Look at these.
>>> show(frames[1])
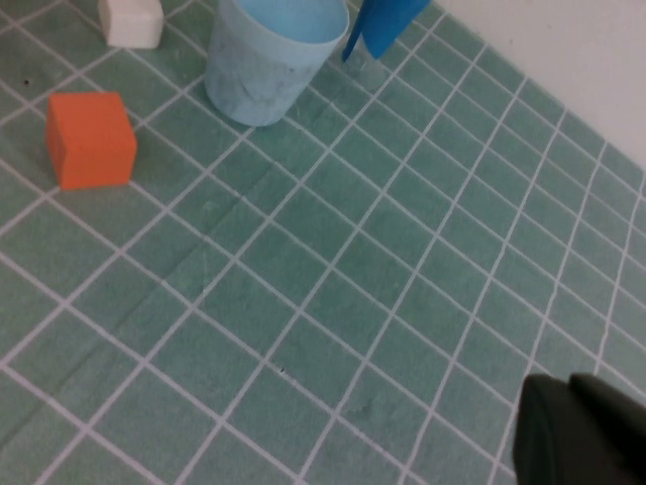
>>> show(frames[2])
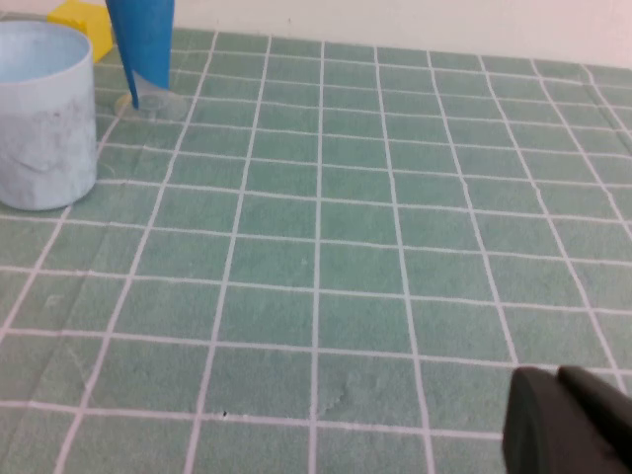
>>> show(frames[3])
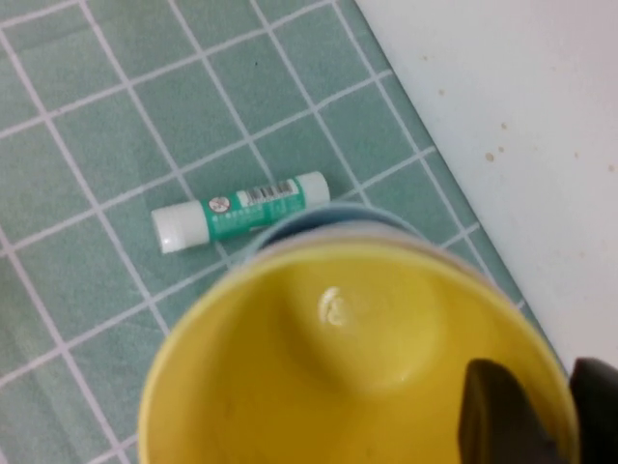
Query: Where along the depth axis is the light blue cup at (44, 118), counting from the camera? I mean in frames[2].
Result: About 301mm from the camera.
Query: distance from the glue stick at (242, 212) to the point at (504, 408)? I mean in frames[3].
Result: Around 199mm.
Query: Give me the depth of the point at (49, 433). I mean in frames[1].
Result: It's 272mm away.
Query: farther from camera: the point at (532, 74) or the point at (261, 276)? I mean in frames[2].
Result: The point at (532, 74).
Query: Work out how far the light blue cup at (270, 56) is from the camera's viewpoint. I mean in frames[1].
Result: Looks like 347mm.
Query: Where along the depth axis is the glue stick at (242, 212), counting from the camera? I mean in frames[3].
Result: Roughly 278mm from the viewpoint.
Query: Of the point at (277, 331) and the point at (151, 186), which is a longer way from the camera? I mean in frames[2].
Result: It would be the point at (151, 186).
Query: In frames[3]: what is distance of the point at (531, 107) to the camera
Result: About 257mm.
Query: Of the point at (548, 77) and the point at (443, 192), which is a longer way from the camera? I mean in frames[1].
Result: Looks like the point at (548, 77).
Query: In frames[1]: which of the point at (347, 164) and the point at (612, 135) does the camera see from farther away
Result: I think the point at (612, 135).
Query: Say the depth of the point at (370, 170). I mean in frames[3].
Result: Roughly 318mm from the viewpoint.
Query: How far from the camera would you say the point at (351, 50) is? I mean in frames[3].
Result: Maybe 329mm.
